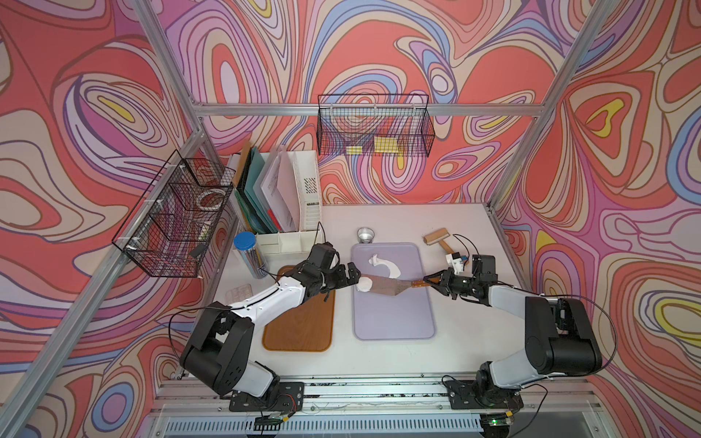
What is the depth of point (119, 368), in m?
0.641
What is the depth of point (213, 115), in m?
0.942
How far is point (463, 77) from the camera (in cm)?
86.0
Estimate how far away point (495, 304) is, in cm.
65.8
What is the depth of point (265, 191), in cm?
88.5
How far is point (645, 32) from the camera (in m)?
0.610
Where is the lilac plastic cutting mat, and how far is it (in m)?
(405, 315), 0.894 m
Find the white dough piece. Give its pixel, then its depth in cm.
(394, 272), 100.0 cm
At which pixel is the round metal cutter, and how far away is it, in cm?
(365, 234), 111.4 cm
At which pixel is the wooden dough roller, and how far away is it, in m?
(437, 237), 1.097 m
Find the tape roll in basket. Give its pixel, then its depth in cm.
(199, 199), 87.9 cm
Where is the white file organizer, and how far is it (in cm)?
(305, 172), 109.7 cm
